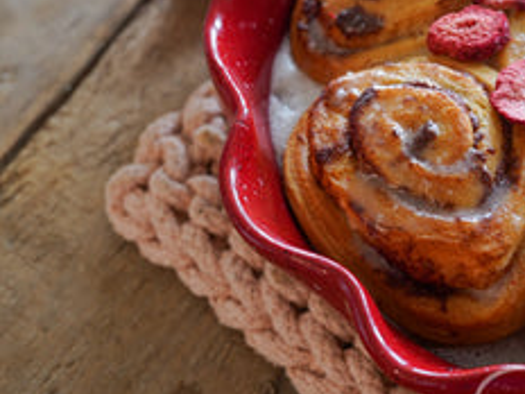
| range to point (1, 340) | 538 millimeters |
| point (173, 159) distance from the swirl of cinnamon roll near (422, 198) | 107 millimeters |
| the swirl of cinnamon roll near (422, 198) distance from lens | 488 millimeters |
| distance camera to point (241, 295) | 523 millimeters |
